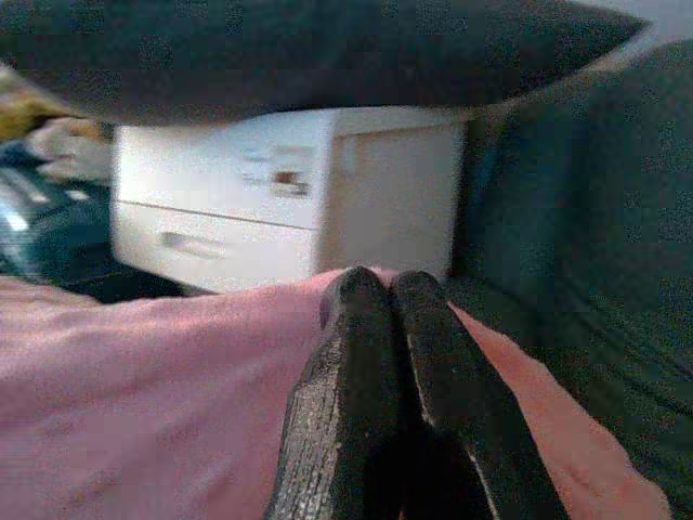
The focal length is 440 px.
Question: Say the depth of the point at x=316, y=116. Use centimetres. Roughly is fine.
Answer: 40 cm

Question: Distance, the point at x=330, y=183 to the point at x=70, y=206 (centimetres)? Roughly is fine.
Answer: 46 cm

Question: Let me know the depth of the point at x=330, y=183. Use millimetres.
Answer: 414 mm

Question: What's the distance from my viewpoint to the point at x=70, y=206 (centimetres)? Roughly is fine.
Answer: 65 cm

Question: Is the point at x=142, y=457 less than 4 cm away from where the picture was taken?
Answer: No

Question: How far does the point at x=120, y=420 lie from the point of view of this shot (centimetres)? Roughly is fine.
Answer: 9 cm

